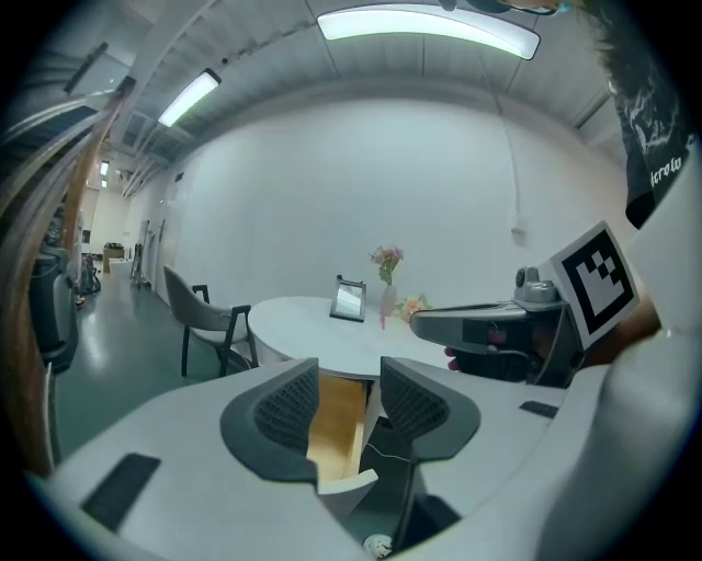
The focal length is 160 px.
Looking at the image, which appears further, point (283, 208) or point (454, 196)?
point (283, 208)

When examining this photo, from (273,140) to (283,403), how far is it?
1.682m

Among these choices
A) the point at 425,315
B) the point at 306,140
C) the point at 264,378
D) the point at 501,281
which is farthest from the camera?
the point at 306,140

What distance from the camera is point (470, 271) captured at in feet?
2.483

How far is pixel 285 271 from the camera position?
3.358 feet

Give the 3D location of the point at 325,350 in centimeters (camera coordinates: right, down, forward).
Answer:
(-5.1, 15.0, 32.4)

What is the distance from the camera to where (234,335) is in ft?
2.671

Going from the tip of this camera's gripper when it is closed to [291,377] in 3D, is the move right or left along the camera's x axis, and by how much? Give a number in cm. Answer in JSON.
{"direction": "left", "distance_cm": 4.1}

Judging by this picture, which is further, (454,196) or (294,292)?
(294,292)

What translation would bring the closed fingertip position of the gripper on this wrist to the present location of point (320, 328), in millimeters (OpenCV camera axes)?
(-87, 84, 323)

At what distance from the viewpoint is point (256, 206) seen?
1.097m

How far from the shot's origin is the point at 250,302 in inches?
43.61

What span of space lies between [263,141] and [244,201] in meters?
0.574

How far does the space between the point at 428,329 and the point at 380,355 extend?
23.7 centimetres

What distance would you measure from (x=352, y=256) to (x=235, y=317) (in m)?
0.698

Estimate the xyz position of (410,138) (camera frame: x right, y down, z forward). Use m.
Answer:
(0.375, -0.861, 0.815)

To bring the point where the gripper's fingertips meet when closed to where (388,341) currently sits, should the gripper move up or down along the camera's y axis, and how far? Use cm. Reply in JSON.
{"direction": "down", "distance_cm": 12.1}

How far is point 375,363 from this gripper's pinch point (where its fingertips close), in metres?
0.233

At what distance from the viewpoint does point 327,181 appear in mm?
950

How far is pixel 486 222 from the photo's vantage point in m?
0.727

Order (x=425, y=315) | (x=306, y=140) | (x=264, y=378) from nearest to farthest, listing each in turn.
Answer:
1. (x=264, y=378)
2. (x=425, y=315)
3. (x=306, y=140)

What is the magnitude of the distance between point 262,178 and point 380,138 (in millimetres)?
902

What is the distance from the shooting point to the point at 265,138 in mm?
1101

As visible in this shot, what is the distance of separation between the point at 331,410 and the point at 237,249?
126.7 centimetres

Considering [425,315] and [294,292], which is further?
[294,292]

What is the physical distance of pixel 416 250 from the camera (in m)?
0.827

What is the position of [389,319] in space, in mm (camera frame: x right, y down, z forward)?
(161, 170, 648)
